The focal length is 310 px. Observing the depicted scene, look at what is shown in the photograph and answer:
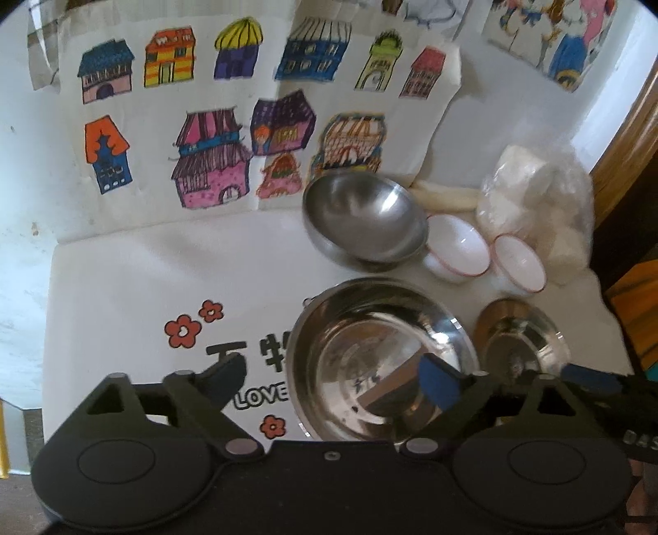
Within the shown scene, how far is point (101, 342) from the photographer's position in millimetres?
205

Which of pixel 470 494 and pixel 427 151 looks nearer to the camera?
pixel 470 494

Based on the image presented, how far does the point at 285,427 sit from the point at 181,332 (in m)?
0.114

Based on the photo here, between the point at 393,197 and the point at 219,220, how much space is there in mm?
186

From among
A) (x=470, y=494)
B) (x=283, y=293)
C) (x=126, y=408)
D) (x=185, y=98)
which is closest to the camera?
(x=470, y=494)

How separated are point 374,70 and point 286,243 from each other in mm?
191

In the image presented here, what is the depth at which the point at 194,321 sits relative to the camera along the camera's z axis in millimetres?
240

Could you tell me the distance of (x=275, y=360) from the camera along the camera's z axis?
0.238m

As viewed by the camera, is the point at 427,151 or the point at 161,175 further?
the point at 427,151

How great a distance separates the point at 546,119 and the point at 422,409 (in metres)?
0.446

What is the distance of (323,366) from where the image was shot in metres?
0.227

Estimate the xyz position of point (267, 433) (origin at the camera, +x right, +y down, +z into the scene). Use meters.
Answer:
(-0.047, 0.110, 0.204)

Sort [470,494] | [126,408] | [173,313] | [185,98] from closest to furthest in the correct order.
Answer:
[470,494] < [126,408] < [185,98] < [173,313]

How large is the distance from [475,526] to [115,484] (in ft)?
0.213

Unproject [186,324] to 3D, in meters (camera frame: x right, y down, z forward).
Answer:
(-0.122, 0.033, 0.236)

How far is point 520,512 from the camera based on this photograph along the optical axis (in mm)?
34

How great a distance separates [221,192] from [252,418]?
0.712ft

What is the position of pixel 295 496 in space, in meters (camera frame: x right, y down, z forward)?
(-0.007, 0.038, 0.045)

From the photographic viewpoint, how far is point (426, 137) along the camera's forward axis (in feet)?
1.036

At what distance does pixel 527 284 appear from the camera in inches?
12.79

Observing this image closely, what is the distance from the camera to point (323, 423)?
195 mm

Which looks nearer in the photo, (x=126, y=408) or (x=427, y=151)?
(x=126, y=408)

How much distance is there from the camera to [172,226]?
285 mm
